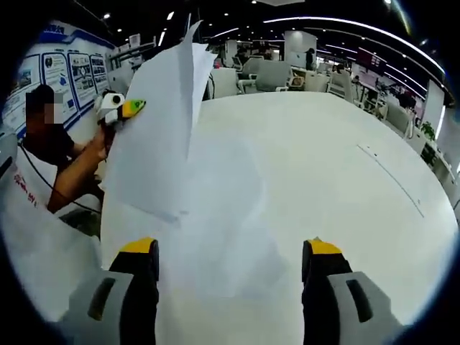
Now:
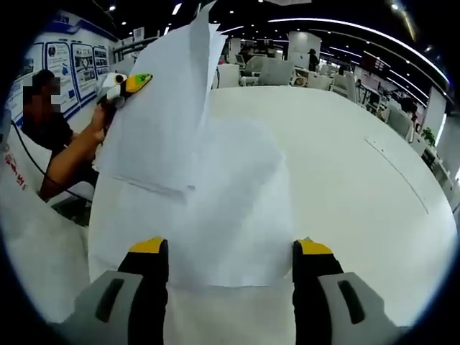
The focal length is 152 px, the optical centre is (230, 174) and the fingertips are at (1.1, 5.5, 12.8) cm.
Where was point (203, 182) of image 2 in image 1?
[195, 205]
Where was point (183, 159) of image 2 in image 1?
[177, 185]
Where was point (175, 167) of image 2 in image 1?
[170, 191]
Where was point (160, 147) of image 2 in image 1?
[156, 173]
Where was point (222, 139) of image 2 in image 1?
[213, 159]
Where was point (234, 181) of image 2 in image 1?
[222, 203]
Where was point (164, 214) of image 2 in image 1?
[162, 234]
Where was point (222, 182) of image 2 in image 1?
[212, 205]
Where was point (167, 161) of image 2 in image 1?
[163, 186]
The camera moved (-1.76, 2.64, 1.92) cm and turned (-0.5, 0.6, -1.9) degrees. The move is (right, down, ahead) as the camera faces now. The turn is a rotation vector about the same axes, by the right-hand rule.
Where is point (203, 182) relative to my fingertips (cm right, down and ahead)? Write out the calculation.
In image 1: (195, 205)
Lens distortion: small
Corrected for the turn = (195, 205) rotated by (0.5, -0.6, 1.9) degrees = (192, 202)
Disparity in y = 202 − 182 = 20 px
Pixels from centre = 202 − 174 = 28 px
Depth = (focal length × move down − pixels from centre × move ahead) / disparity = (152 × 2.64 − 28 × 1.92) / 20 = (401.28 − 53.76) / 20 = 347.52 / 20 = 17.4 cm
Right of the camera = (x − centre x) × depth / focal length = (203 − 230) × 17.4 / 152 = -3.1 cm
Down from the camera = (y − centre y) × depth / focal length = (182 − 174) × 17.4 / 152 = 0.9 cm
Offset = (right, down, depth) − fingertips = (-3.1, 0.9, 17.4) − (1.1, 5.5, 12.8) = (-4.2, -4.6, 4.6) cm
Is that point where the fingertips would close? no
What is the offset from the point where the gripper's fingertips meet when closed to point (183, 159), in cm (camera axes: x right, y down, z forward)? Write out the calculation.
In image 1: (177, 185)
Lens distortion: small
Corrected for the turn = (177, 185) rotated by (0.5, -0.6, 1.9) degrees = (175, 182)
Disparity in y = 182 − 159 = 23 px
Pixels from centre = 182 − 174 = 8 px
Depth = (focal length × move down − pixels from centre × move ahead) / disparity = (152 × 2.64 − 8 × 1.92) / 23 = (401.28 − 15.36) / 23 = 385.92 / 23 = 16.8 cm
Right of the camera ≈ -5.4 cm
Down from the camera ≈ -1.7 cm
Offset = (right, down, depth) − fingertips = (-5.4, -1.7, 16.8) − (1.1, 5.5, 12.8) = (-6.5, -7.2, 4.0) cm
Is that point where the fingertips would close? no
